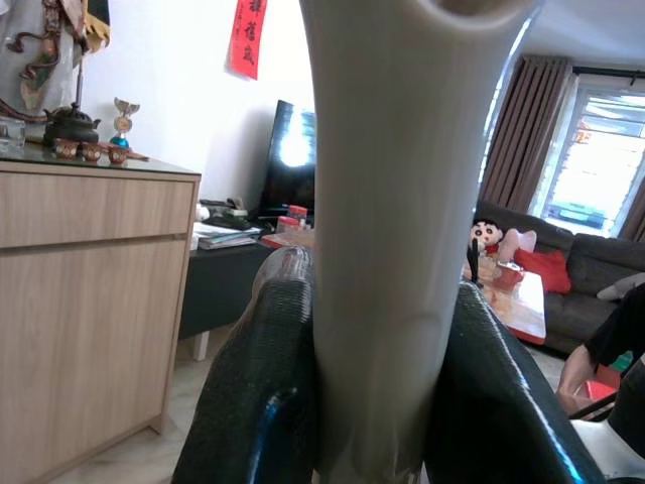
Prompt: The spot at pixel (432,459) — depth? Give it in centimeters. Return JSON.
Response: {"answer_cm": 6.5}

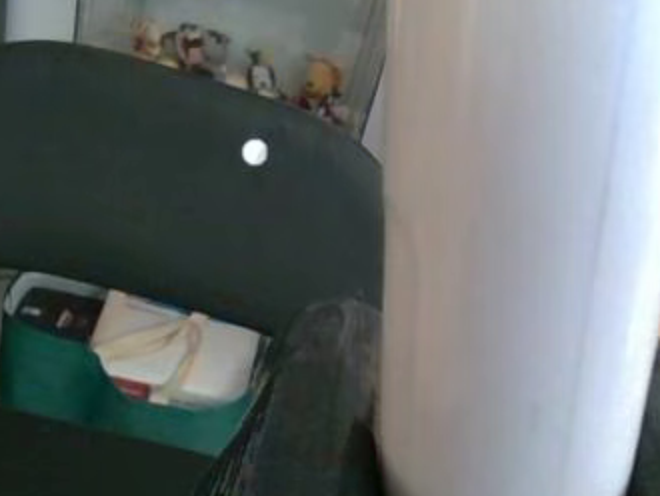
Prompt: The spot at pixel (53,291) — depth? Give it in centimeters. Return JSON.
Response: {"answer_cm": 113.0}

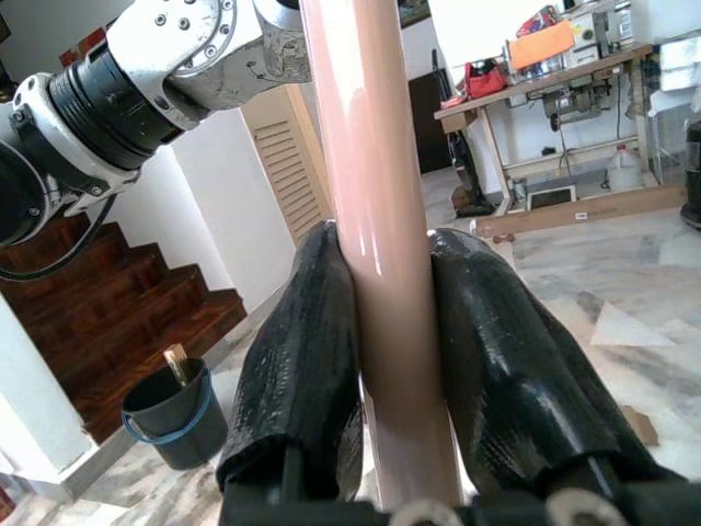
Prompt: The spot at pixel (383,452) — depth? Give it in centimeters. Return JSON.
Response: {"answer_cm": 8.5}

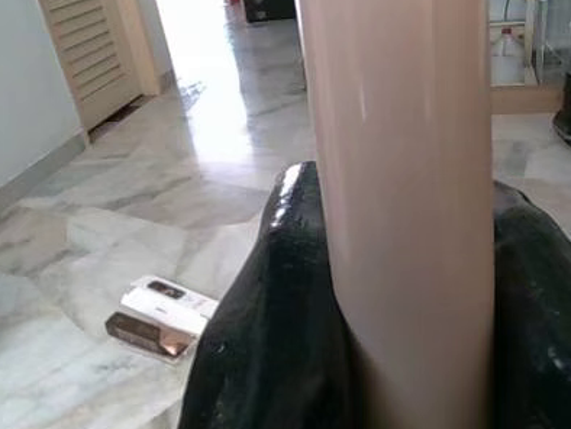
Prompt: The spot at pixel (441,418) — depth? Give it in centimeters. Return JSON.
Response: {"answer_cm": 6.2}

